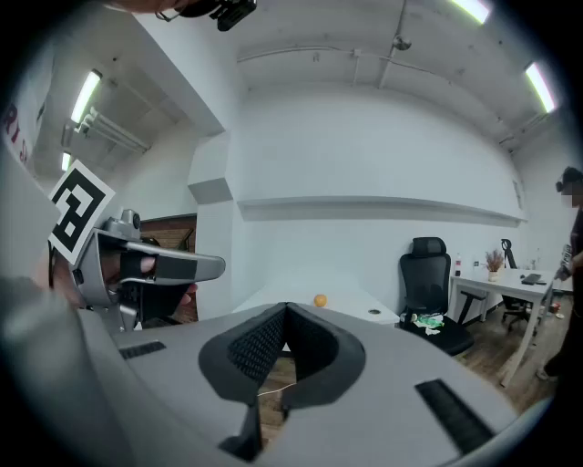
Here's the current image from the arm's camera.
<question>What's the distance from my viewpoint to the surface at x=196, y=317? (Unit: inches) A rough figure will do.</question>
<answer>It's roughly 48 in from the lens.</answer>
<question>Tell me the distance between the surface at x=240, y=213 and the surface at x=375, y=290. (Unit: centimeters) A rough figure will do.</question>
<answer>That's roughly 134 cm.</answer>
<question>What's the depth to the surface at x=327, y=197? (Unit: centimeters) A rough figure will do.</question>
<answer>Somewhere near 103 cm.</answer>
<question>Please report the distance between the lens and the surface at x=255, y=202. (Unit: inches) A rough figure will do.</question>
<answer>About 46 in.</answer>
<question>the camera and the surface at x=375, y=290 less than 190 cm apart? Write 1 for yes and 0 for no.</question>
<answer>1</answer>
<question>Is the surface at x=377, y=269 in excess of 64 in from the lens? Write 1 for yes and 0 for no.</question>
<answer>0</answer>
